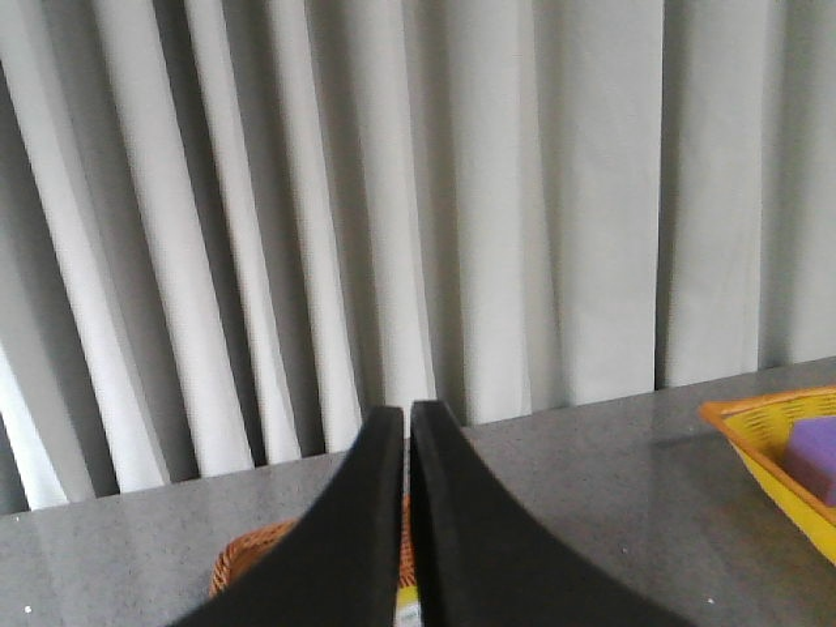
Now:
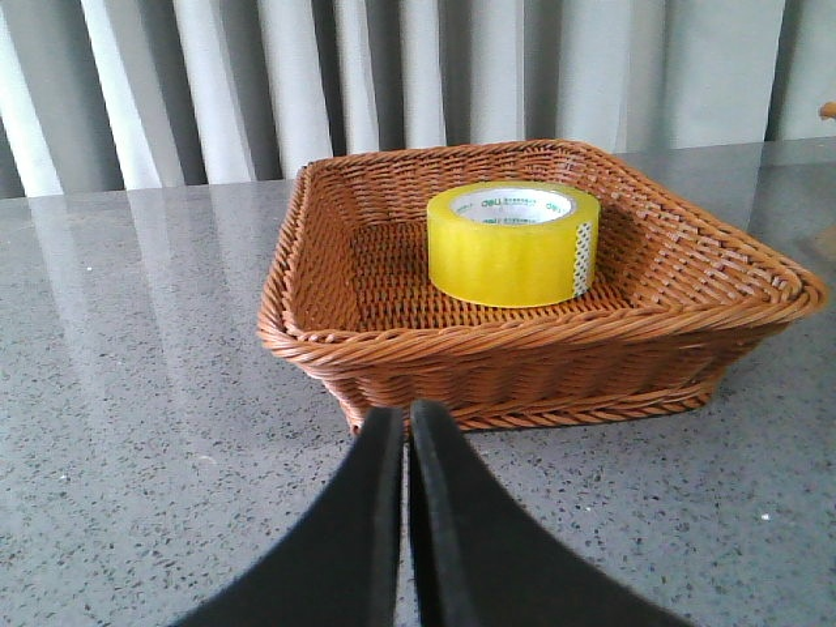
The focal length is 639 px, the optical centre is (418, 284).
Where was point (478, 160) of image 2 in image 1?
hidden
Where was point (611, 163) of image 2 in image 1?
hidden
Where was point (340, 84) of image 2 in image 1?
[254, 381]
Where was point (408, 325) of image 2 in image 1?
out of view
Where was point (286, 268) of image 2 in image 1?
out of view
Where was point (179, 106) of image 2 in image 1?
[87, 417]
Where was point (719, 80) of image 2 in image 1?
[607, 345]
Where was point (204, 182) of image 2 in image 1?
[115, 483]
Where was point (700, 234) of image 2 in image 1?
out of view
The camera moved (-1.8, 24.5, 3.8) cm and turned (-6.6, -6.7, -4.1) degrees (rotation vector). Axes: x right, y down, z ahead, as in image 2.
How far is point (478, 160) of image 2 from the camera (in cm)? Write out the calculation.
Same point in image 1: hidden, so can't triangulate
Depth ≈ 54.8 cm
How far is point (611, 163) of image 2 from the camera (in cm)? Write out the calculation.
Same point in image 1: hidden, so can't triangulate
Depth ≈ 48.0 cm
